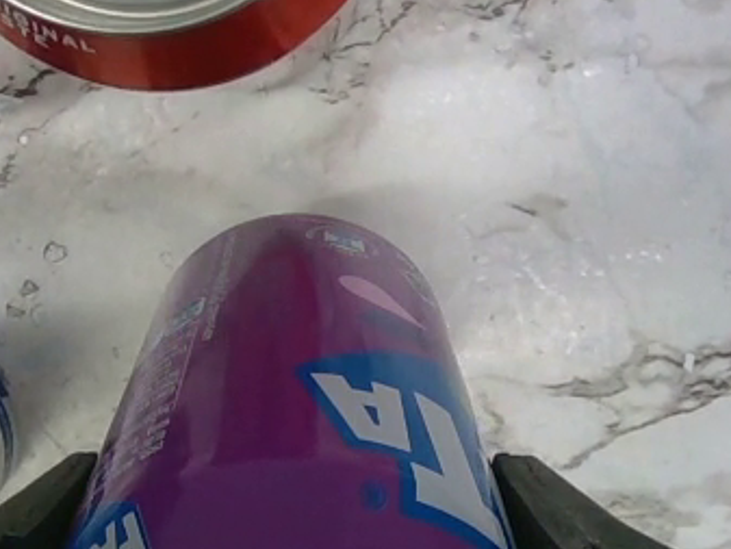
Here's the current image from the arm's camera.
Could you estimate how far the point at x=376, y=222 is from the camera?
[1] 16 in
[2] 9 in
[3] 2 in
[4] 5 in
[2]
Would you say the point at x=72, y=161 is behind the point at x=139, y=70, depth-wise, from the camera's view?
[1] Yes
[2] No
[1]
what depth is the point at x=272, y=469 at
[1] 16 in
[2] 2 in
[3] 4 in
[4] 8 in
[3]
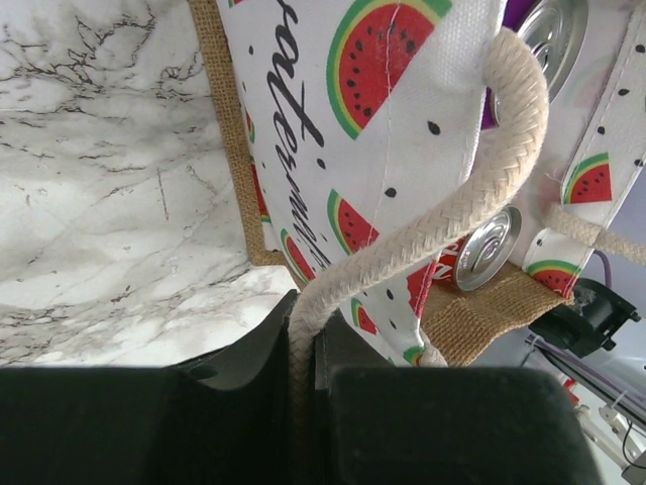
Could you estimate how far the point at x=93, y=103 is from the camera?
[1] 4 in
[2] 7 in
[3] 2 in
[2]
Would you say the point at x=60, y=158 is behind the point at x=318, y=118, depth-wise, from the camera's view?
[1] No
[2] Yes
[2]
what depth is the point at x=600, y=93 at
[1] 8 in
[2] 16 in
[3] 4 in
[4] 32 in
[1]
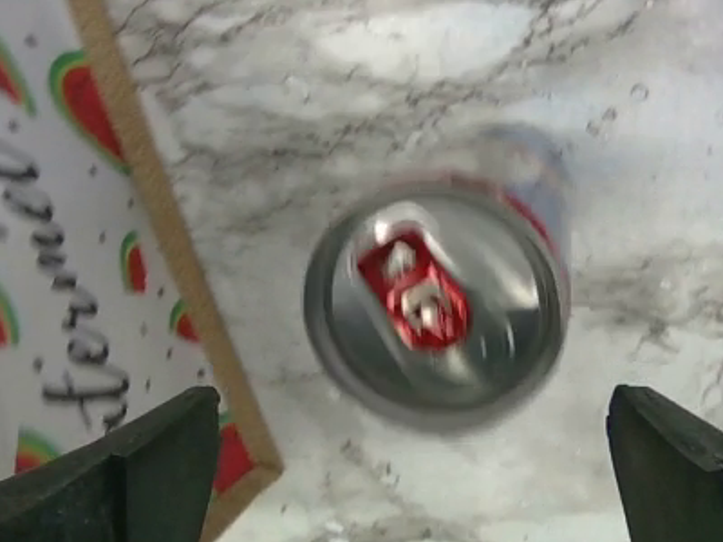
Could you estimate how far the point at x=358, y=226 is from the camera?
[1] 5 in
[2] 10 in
[1]
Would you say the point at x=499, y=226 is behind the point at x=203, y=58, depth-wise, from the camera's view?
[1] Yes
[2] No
[2]
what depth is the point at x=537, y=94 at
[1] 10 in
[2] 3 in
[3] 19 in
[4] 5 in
[1]
